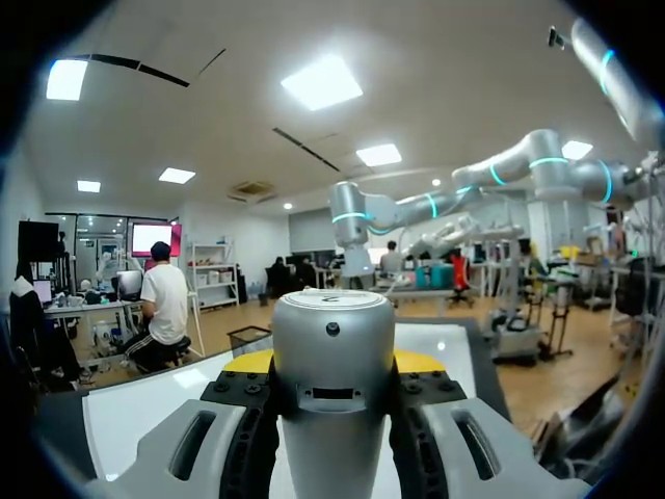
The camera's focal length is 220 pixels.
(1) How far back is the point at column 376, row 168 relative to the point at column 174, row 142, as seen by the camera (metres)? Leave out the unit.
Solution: 1.75
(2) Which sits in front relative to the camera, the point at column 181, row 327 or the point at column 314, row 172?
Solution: point at column 181, row 327
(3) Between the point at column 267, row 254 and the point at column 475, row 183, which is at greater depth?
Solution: point at column 267, row 254
